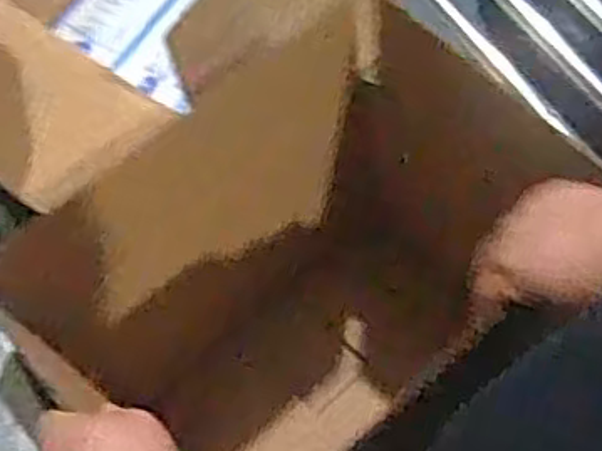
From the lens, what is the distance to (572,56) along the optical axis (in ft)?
3.886

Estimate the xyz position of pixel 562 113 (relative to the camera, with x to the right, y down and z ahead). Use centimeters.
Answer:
(33.2, -14.2, 117.0)

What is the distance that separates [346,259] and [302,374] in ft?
0.434

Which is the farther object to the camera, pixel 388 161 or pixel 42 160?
pixel 388 161

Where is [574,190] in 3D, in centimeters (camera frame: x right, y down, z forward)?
(17.6, -2.2, 59.5)

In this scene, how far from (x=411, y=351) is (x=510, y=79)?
37.4cm

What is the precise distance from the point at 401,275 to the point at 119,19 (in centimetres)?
41.8

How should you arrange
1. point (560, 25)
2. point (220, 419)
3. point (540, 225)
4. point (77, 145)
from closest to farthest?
point (540, 225) < point (77, 145) < point (220, 419) < point (560, 25)

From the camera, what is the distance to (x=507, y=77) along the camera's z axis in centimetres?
117.5

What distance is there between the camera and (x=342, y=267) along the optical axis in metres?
1.045

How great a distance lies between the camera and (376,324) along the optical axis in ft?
3.449

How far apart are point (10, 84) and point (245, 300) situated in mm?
333

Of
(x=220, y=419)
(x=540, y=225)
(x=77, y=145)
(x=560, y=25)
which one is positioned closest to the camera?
(x=540, y=225)

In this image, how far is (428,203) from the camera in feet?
3.414

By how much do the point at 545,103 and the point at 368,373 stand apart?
41.6 centimetres

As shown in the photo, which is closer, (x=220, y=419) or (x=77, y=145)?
(x=77, y=145)

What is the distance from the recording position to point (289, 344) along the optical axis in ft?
3.379

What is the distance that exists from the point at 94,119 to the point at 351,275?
1.170ft

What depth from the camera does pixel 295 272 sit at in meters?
1.034

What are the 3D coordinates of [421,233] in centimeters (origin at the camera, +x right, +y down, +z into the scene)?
(13.6, 0.9, 105.1)

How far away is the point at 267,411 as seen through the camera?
1005 millimetres

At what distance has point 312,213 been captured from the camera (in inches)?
38.04
